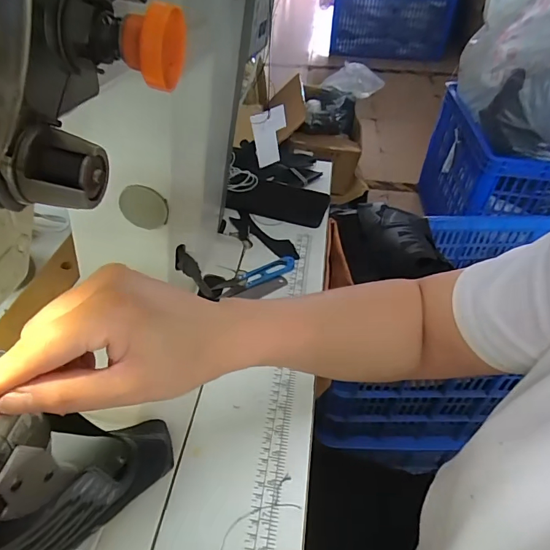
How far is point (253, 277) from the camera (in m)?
0.534
